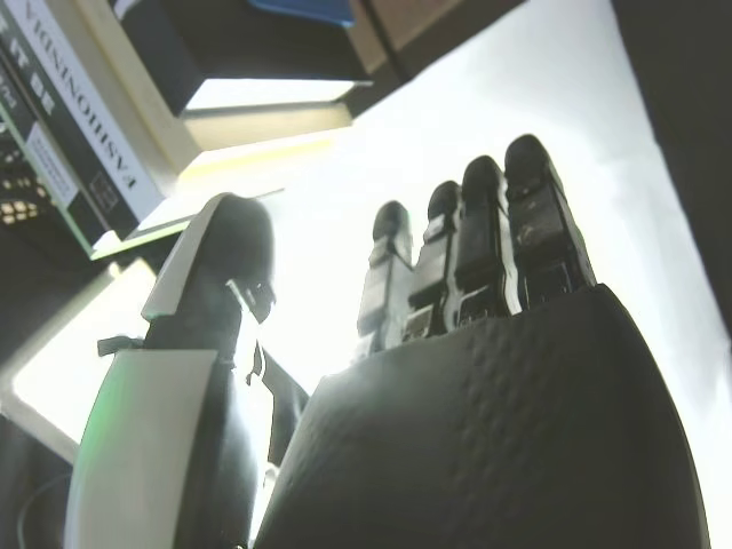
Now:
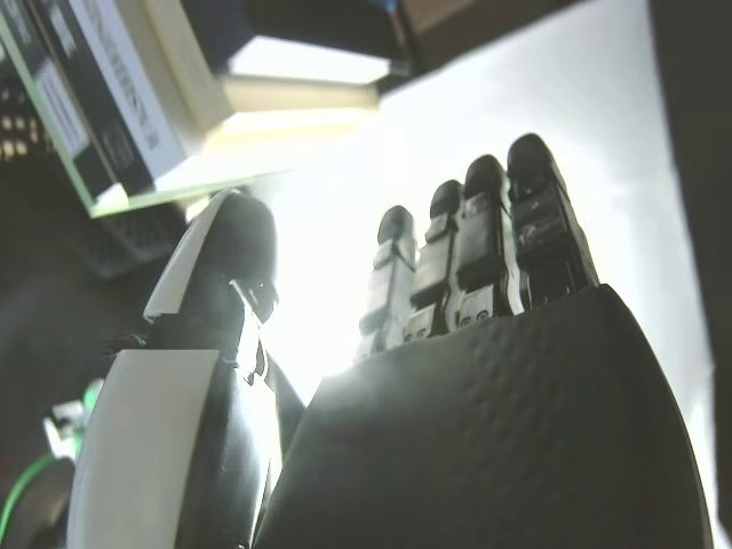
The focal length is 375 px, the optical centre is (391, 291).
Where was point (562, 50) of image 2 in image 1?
[529, 44]
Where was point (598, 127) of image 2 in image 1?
[575, 114]
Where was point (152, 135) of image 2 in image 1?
[129, 176]
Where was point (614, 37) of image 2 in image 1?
[579, 24]
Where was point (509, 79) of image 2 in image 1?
[481, 79]
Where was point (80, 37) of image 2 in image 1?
[56, 94]
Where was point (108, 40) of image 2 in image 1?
[81, 96]
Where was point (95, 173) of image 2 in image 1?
[87, 219]
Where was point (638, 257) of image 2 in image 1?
[634, 239]
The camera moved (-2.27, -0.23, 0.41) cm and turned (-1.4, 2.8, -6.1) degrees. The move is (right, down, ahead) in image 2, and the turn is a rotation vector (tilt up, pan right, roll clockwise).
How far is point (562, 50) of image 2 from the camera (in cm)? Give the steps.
Match in image 1: (529, 44)
Lens distortion: small
With the camera's turn undone = (529, 44) rotated by (1.4, -2.8, 6.1) degrees = (536, 51)
Parallax in x = 536 - 562 = -26 px
Pixels from centre = 536 - 391 = 145 px
Depth = (focal length × move right - pixels from centre × move ahead) / parallax = (375 × (-2.27) - 145 × 0.41) / (-26) = (-851.25 - 59.45) / (-26) = -910.7 / (-26) = 35.0 cm
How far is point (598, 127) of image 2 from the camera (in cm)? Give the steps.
Match in image 1: (575, 114)
Lens distortion: small
With the camera's turn undone = (575, 114) rotated by (1.4, -2.8, 6.1) degrees = (573, 126)
Parallax in x = 573 - 598 = -25 px
Pixels from centre = 573 - 391 = 182 px
Depth = (focal length × move right - pixels from centre × move ahead) / parallax = (375 × (-2.27) - 182 × 0.41) / (-25) = (-851.25 - 74.62) / (-25) = -925.87 / (-25) = 37.0 cm
